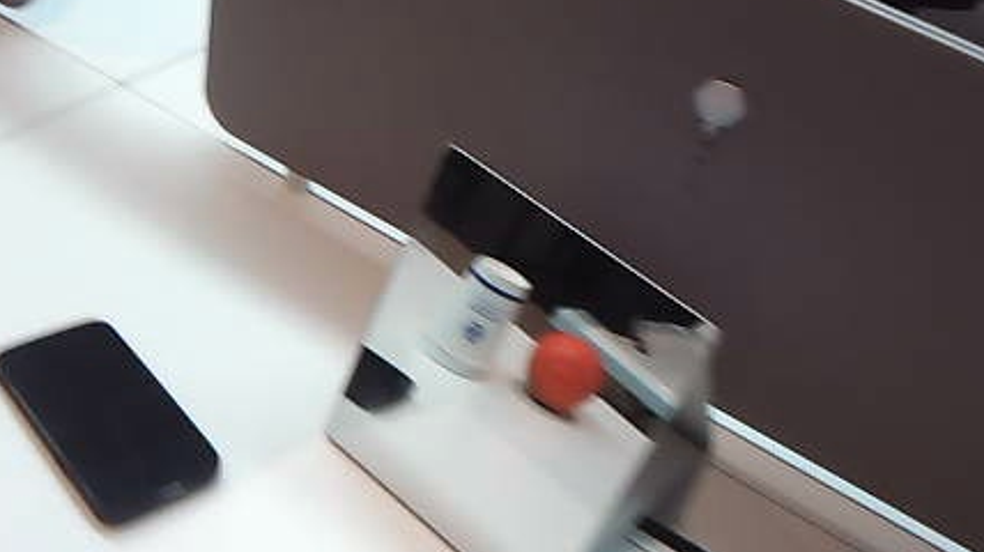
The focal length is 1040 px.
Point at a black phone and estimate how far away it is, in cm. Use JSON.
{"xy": [125, 442], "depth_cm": 66.0}
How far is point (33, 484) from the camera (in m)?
0.633
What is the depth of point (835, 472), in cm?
78.5
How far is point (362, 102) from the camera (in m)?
0.818
